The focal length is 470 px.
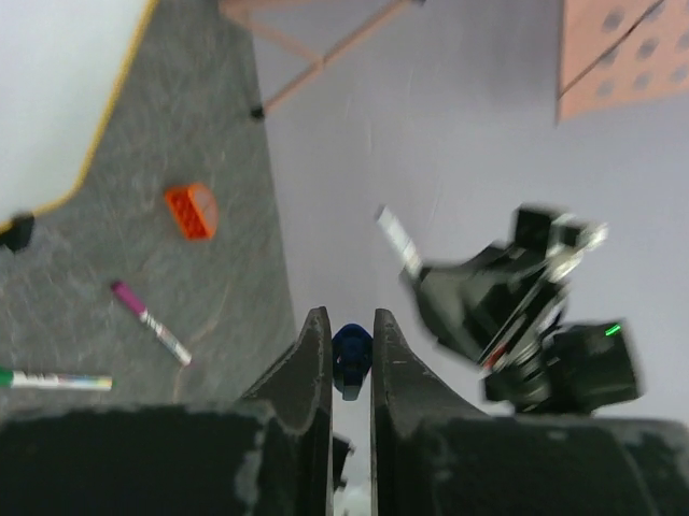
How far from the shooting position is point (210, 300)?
597 mm

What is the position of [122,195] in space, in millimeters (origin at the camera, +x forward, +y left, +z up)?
(463, 217, 62)

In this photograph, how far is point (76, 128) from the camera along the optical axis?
0.319 m

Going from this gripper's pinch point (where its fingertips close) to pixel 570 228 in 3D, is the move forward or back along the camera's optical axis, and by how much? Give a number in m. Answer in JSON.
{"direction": "forward", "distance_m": 0.231}

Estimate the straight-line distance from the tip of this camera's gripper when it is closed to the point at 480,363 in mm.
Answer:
211

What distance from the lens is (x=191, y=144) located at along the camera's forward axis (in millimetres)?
576

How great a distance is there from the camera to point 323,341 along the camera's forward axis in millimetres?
111

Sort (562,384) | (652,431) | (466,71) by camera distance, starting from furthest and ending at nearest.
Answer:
(466,71) → (562,384) → (652,431)

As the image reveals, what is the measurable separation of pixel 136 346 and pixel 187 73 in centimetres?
33.3

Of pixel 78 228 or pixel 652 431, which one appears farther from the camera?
pixel 78 228

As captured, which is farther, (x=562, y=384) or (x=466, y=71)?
(x=466, y=71)

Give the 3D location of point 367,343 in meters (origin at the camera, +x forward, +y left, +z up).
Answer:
(0.112, -0.006, -0.021)

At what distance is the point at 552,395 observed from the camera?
1.283 ft

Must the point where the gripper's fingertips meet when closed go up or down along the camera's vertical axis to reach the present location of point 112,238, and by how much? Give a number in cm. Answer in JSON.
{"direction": "up", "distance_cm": 3.8}

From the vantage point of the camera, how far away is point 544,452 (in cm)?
3.1

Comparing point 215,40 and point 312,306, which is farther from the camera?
point 312,306

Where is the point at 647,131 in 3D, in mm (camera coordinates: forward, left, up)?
(656, -440, 184)

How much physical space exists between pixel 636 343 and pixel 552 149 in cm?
34.1

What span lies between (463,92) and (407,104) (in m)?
0.088

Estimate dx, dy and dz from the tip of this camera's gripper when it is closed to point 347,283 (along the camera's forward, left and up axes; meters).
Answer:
(0.684, -0.002, -0.026)

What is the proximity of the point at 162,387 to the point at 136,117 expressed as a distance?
284 mm

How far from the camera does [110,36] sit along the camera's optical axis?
11.06 inches

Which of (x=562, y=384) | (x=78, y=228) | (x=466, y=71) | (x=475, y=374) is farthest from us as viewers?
(x=475, y=374)

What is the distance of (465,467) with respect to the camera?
1.21 inches

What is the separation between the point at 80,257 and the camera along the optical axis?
16.25 inches

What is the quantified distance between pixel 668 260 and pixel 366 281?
1.563ft

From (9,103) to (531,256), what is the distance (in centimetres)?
35.7
